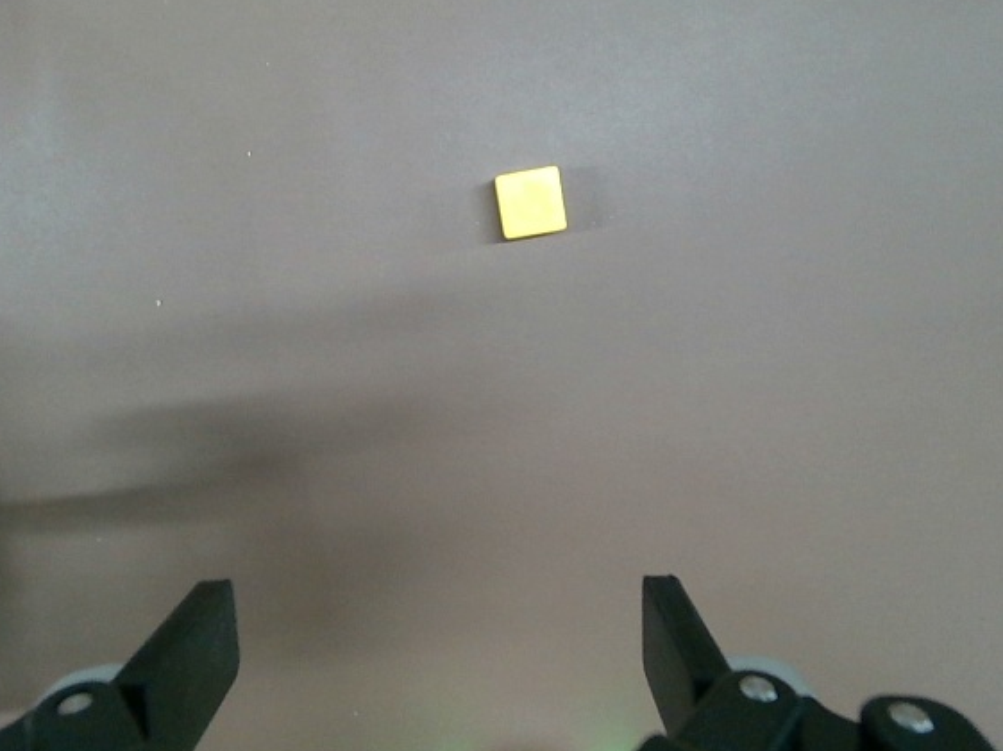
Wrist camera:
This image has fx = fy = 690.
The real-world width of the yellow block @ (530, 201) is close to 5.0cm.
Looking through the camera, the yellow block @ (530, 201) is about 53.9cm away.
